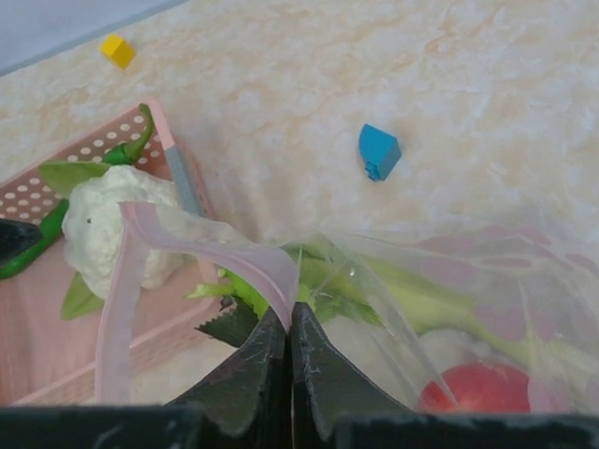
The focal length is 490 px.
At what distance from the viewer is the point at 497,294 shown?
0.363 metres

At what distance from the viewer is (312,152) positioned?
1.519ft

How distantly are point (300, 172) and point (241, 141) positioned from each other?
0.251 feet

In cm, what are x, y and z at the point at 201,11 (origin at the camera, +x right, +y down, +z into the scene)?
(-11.4, -24.7, 57.8)

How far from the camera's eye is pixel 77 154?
45.8 centimetres

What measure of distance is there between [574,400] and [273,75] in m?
0.392

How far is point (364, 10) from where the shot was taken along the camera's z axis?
50.2 cm

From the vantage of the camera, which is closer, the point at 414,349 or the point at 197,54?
the point at 414,349

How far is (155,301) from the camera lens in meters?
0.459

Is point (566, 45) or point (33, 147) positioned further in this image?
point (33, 147)

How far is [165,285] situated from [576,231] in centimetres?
35.3

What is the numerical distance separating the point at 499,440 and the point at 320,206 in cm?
41.1

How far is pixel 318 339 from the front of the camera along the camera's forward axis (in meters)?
0.110

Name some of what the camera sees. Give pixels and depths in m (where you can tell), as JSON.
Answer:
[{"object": "clear zip-top bag", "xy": [513, 320]}, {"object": "blue block", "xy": [378, 151], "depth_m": 0.406}, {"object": "pale leek stalk", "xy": [423, 297], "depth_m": 0.367}, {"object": "red tomato", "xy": [481, 388]}]

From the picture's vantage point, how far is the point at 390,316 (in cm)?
37.2

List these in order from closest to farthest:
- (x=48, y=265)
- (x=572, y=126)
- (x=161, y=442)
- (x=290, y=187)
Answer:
(x=161, y=442)
(x=572, y=126)
(x=290, y=187)
(x=48, y=265)

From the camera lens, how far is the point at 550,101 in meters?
0.407

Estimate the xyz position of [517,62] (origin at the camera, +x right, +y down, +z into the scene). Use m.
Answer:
(0.190, -0.141, 0.429)
